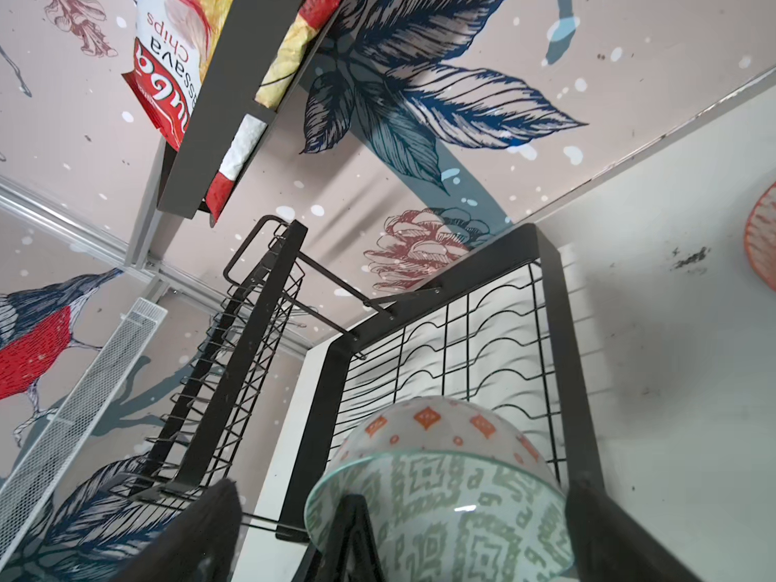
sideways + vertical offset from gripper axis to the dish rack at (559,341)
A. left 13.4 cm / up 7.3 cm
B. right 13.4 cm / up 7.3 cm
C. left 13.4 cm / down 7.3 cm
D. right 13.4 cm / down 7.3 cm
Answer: D.
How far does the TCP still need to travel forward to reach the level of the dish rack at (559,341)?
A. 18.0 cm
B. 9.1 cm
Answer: A.
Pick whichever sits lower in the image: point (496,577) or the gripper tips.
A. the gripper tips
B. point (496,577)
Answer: B.
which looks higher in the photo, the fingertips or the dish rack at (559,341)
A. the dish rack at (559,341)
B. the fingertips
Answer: A.
